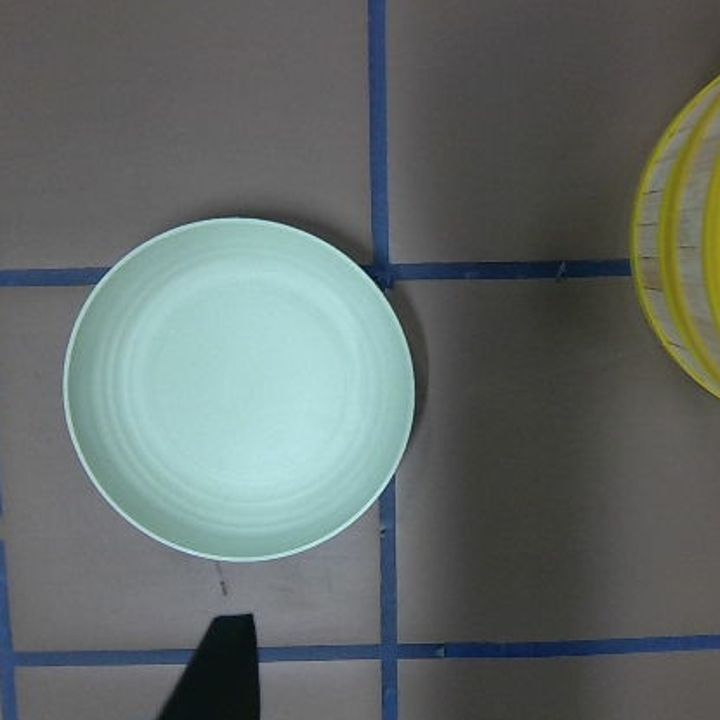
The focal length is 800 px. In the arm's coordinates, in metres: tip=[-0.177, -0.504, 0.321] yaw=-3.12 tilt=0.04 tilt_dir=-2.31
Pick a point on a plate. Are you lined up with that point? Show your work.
Plate: pixel (238, 389)
Where the gripper would land: (443, 396)
Gap right in the image: about -0.124 m
Gap up in the image: about 0.009 m
Image right, in the arm's axes = (cos(yaw), sin(yaw)) = (cos(-3.12), sin(-3.12)) = (-1.000, -0.022)
Image up, in the arm's axes = (-sin(yaw), cos(yaw)) = (0.022, -1.000)
Move = gap right * image right + gap up * image up = -0.124 * (-1.000, -0.022) + 0.009 * (0.022, -1.000) = (0.124, -0.006) m
Target = tip + move = (-0.177, -0.504) + (0.124, -0.006) = (-0.053, -0.510) m
Length of the move = sqrt(0.124^2 + (-0.006)^2) = 0.124 m
Lined up (within 0.02 m)? 0.124 >= 0.02, so no
